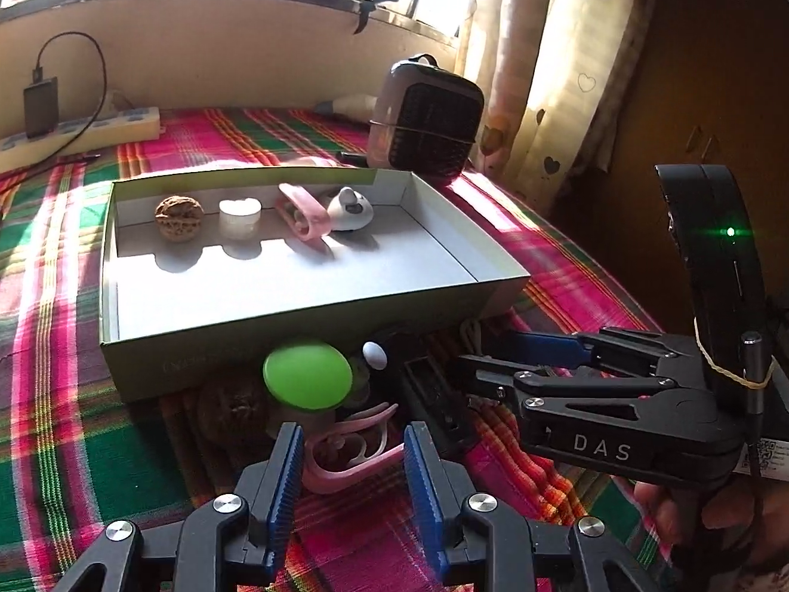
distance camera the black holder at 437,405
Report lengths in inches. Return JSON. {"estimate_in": 5.9}
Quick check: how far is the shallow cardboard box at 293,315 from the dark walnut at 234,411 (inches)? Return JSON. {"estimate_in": 1.7}
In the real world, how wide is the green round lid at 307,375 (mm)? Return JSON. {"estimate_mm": 33}
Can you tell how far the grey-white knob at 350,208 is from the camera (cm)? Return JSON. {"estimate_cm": 25.2}
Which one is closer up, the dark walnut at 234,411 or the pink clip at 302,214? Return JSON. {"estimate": "dark walnut"}
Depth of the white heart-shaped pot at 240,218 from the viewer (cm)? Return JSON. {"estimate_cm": 21.4}
